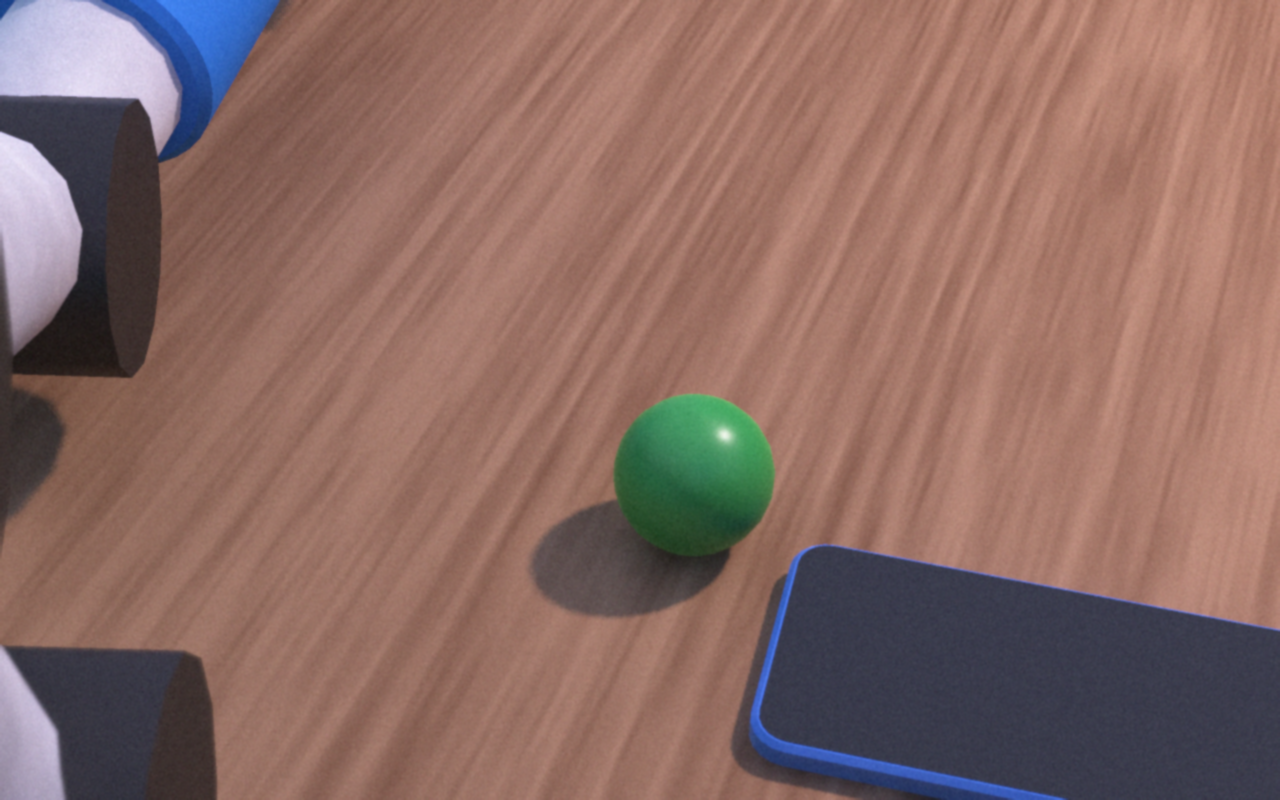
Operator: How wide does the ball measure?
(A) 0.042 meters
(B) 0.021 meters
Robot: (A)
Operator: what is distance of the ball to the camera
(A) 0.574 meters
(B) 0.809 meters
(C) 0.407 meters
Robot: (A)
